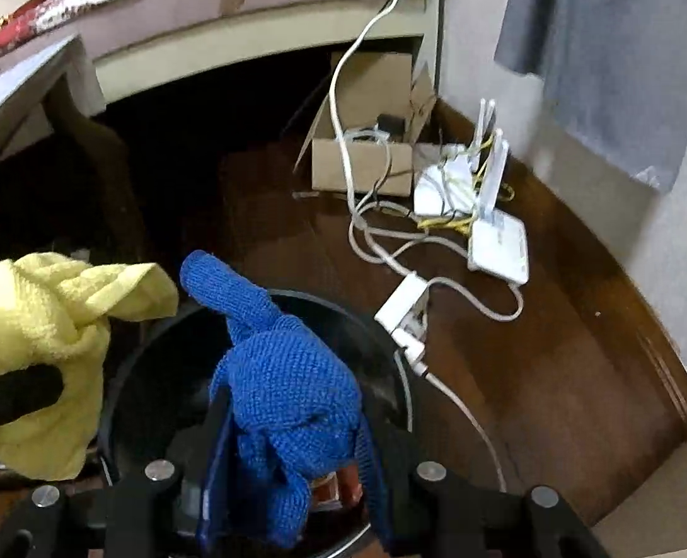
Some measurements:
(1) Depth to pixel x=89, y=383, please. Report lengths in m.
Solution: 0.131 metres
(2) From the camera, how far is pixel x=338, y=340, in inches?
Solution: 12.9 inches
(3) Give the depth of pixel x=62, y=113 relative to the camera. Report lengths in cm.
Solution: 45.5 centimetres
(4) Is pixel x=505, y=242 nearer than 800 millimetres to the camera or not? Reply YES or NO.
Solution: YES
